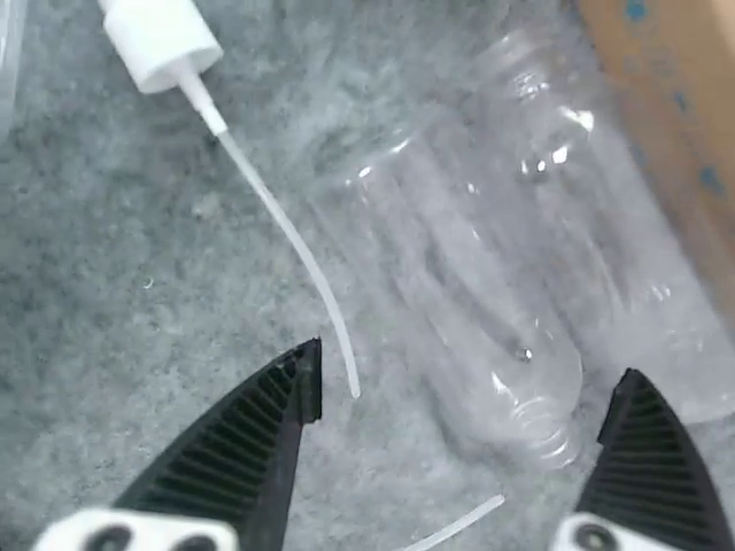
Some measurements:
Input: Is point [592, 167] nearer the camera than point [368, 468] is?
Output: Yep
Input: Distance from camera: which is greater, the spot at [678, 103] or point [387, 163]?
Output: point [387, 163]
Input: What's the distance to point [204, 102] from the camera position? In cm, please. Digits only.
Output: 13.3
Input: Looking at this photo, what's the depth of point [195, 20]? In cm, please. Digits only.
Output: 12.7
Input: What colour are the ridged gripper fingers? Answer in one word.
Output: Black
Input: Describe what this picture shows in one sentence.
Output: Two black gripper fingers reach over a mottled grey surface with clear plastic bottles, a white pump top with a long thin tube, and a brown item with blue marks at the edge.
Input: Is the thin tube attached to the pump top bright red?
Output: No, it's white.
